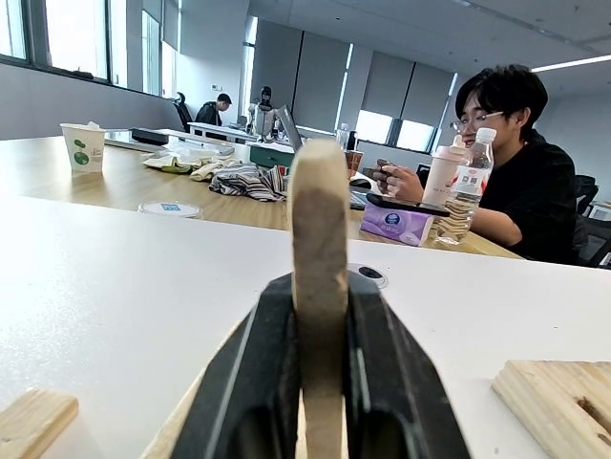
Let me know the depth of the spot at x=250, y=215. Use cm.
51.9 cm.
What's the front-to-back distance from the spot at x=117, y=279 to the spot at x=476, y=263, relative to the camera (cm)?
19.4 cm.
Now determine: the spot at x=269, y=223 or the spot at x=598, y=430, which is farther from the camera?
The spot at x=269, y=223.
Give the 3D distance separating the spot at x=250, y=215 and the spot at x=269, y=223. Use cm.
4.5 cm.
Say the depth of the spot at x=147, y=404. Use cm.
15.2 cm.
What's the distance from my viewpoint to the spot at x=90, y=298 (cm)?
21.9 cm.
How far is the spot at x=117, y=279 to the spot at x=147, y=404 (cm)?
13.5 cm.
